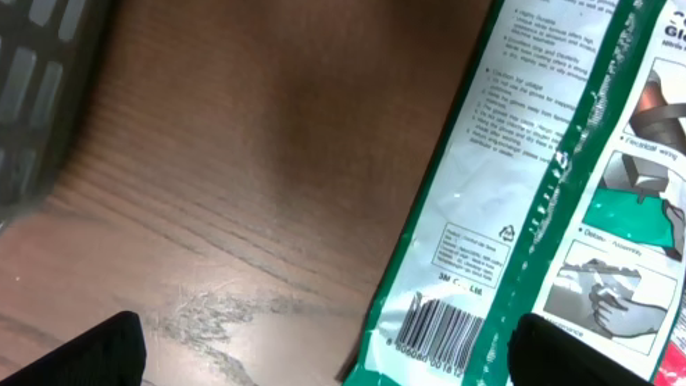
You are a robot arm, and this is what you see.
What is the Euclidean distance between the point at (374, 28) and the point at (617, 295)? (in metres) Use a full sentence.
Going straight from the point at (374, 28) to the point at (617, 295) covers 0.176 meters.
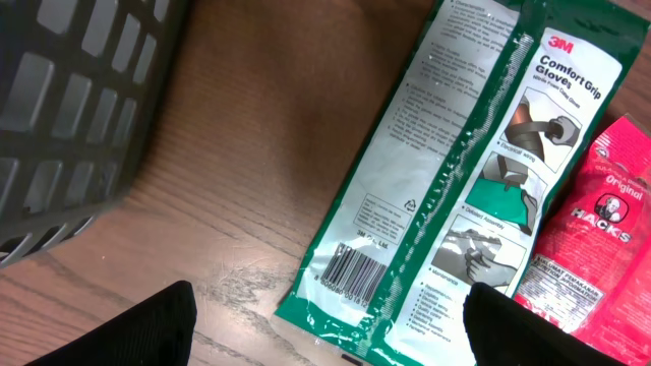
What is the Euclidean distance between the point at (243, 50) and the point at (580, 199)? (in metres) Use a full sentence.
Going straight from the point at (243, 50) to the point at (580, 199) covers 0.247 meters.
